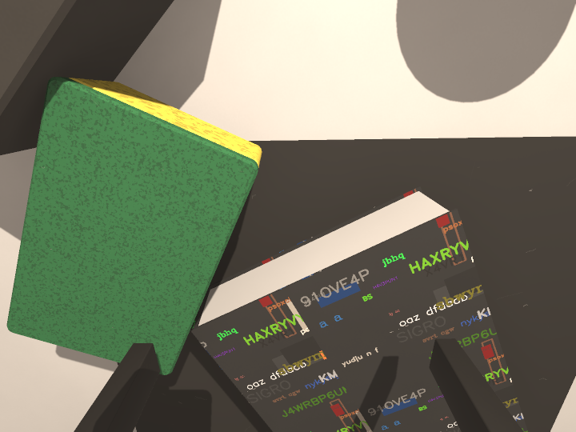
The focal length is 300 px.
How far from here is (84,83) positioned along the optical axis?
0.10 meters

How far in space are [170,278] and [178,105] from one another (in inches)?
2.94

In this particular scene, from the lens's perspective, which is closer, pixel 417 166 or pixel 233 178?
pixel 233 178

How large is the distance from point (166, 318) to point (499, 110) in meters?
0.17

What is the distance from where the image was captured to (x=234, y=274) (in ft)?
0.54

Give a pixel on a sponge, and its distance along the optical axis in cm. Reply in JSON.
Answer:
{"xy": [124, 220], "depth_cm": 10.9}

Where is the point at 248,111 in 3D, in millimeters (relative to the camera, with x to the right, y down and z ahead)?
(-18, -47, 137)

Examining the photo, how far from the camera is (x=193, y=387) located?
195mm

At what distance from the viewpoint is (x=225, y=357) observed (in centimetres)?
14.3

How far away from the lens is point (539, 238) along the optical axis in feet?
0.54

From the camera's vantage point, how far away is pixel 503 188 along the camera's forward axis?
0.505ft

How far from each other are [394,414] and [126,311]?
14.4 centimetres

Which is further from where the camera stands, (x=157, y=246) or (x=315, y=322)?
(x=315, y=322)

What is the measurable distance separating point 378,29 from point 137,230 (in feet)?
0.41

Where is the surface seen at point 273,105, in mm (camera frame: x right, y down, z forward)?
(-7, -50, 136)

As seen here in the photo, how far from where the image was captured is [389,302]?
0.444ft

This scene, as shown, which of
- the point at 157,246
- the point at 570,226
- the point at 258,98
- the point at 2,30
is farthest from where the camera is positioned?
the point at 570,226

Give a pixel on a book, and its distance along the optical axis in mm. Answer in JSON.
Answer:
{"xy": [357, 324], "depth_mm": 139}

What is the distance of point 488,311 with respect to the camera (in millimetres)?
140
